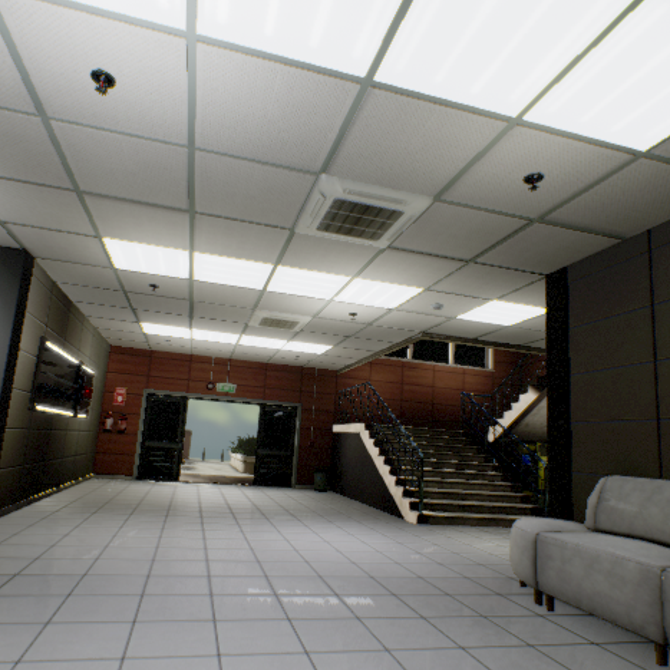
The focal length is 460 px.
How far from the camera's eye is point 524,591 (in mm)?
4140

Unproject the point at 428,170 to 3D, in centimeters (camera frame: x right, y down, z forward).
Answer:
(69, -123, 364)

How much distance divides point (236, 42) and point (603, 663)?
418 centimetres

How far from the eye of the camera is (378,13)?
94.8 inches

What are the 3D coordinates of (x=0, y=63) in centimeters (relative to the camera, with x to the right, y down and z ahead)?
(-201, -161, 275)

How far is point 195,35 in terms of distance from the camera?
2556mm

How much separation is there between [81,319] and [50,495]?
10.4 feet

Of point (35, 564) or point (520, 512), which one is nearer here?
point (35, 564)

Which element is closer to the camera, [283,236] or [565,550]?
[565,550]

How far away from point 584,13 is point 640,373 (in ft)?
9.91

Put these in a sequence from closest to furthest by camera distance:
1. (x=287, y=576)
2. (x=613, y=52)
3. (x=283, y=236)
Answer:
(x=613, y=52) → (x=287, y=576) → (x=283, y=236)

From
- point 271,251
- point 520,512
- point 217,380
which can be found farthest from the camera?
point 217,380

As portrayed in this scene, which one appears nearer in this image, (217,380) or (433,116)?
(433,116)

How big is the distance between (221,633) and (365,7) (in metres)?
3.52

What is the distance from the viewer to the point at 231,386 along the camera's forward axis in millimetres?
11961

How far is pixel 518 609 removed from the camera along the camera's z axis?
11.9 ft

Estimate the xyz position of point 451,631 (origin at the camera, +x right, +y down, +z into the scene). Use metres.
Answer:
(0.78, 2.02, 3.02)

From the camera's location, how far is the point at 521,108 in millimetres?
3001

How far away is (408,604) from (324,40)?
3.83 m

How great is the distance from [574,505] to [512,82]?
3.89m

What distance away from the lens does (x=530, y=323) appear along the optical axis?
7447mm

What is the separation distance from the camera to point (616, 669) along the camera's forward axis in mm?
2696

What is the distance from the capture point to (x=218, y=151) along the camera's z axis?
3498mm
